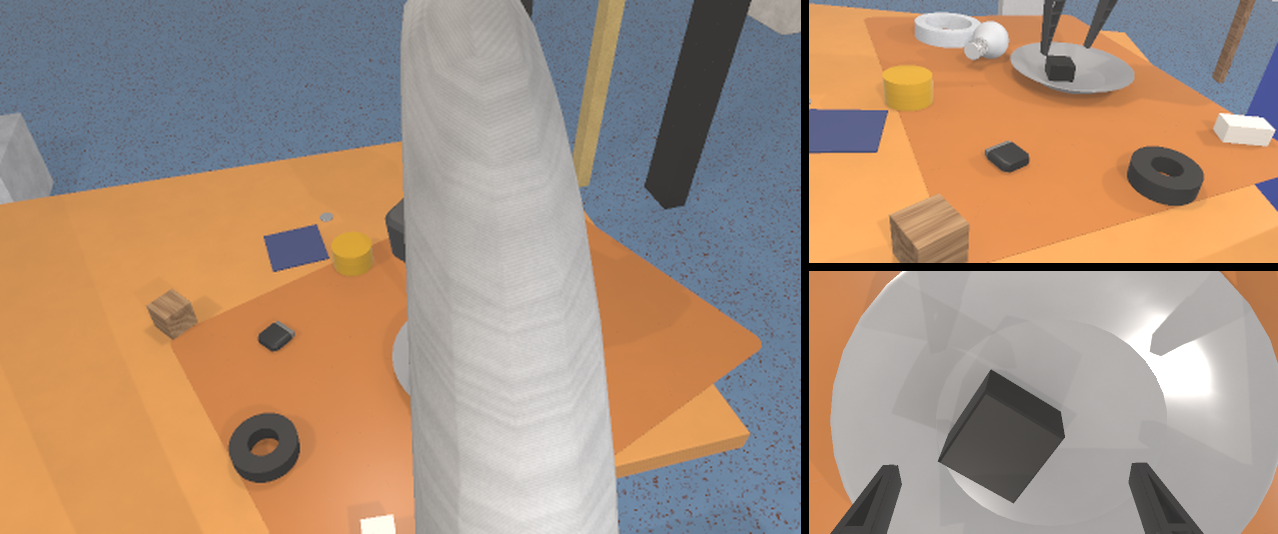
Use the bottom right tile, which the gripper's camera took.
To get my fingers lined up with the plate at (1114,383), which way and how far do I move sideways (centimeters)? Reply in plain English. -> In the left-right direction, the plate at (1114,383) is displaced from the claw by 4.2 centimeters right.
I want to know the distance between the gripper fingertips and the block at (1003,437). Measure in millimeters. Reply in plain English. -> Right now, the block at (1003,437) is 16 millimeters from the gripper tips.
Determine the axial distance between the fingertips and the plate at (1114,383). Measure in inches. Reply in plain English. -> Counting only the direction the gripper points, the plate at (1114,383) is ahead of the jaw tips by 1.6 inches.
